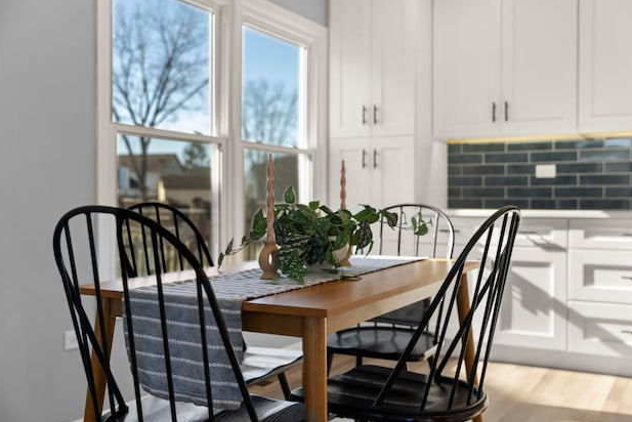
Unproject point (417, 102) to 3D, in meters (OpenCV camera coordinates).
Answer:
(0.63, -0.67, 4.21)

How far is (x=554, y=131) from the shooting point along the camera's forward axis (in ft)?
13.2

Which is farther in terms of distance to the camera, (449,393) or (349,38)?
(349,38)

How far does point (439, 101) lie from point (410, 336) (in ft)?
6.84

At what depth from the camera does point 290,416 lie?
5.35 ft

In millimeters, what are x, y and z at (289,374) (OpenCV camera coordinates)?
(-146, 894, 3736)

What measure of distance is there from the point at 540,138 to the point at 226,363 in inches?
133

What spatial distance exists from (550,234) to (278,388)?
1.74 m

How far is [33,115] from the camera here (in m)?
2.55

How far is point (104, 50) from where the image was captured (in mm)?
2823

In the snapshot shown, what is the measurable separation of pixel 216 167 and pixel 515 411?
6.22 ft

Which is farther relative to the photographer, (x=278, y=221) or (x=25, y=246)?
(x=25, y=246)

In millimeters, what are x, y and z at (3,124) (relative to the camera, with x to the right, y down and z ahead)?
(-1118, -310, 2437)

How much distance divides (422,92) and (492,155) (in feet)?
2.27

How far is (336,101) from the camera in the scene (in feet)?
14.7

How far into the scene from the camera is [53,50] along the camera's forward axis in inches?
103

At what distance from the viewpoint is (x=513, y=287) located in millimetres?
3926

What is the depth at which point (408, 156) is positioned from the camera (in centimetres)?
423

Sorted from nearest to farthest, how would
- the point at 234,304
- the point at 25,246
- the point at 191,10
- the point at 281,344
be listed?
the point at 234,304 < the point at 25,246 < the point at 191,10 < the point at 281,344

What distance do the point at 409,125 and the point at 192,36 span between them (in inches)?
58.4

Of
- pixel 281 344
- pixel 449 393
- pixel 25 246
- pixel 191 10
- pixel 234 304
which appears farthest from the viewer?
pixel 281 344

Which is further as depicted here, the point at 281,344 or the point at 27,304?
the point at 281,344

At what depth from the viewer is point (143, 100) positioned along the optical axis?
312 cm
